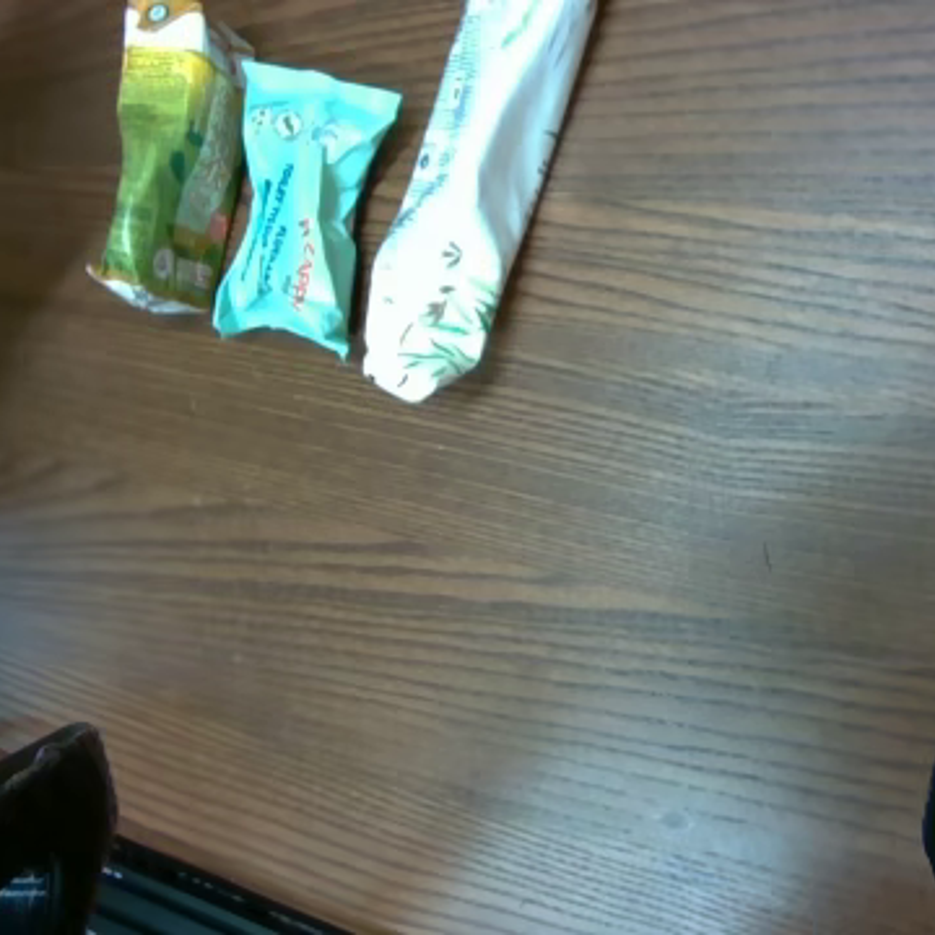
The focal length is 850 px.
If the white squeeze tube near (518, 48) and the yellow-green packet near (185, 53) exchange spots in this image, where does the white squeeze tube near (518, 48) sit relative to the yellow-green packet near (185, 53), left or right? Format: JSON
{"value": "left"}
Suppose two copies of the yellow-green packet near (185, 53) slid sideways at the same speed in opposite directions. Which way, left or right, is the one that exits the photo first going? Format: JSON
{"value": "left"}
